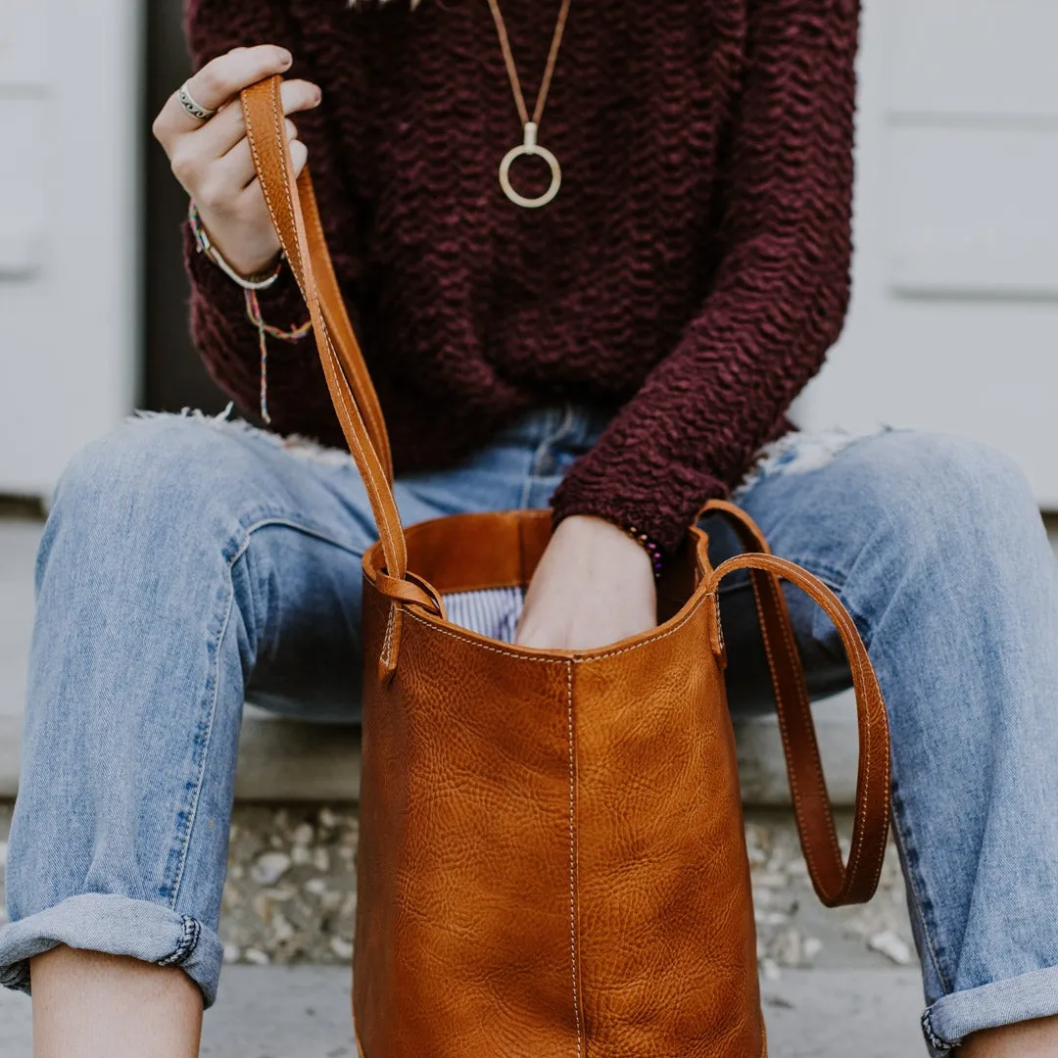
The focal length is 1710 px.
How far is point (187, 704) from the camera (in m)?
0.83
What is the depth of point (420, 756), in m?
0.78
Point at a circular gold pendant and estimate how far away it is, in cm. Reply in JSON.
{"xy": [538, 154], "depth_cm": 104.9}
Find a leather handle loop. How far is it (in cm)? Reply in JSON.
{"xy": [326, 312], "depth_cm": 89.0}
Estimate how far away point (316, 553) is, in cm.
94.2
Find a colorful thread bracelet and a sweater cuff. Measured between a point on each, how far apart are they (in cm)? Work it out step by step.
Colorful thread bracelet: pixel (264, 342), depth ≈ 96.4 cm
Sweater cuff: pixel (636, 500), depth ≈ 89.5 cm
Gap in the image plane ≈ 22.4 cm
Depth gap = 96.4 - 89.5 = 6.9 cm
Distance = √(gap in the image plane² + depth gap²) = √(22.4² + 6.9²) = 23.4 cm
